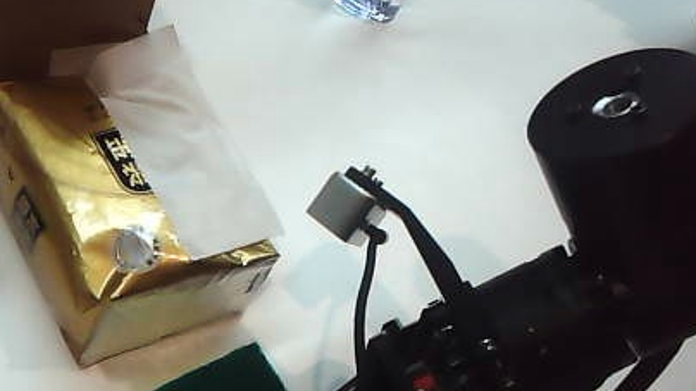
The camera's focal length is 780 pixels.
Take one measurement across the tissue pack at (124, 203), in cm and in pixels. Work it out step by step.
Physical span ≈ 14.0 cm
Edge pixels: (62, 78), (187, 328)
Apparent span = sqrt((187 - 62)^2 + (328 - 78)^2) = 280 px
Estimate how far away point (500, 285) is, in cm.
32.1
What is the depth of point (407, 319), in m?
0.463
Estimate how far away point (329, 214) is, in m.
0.335
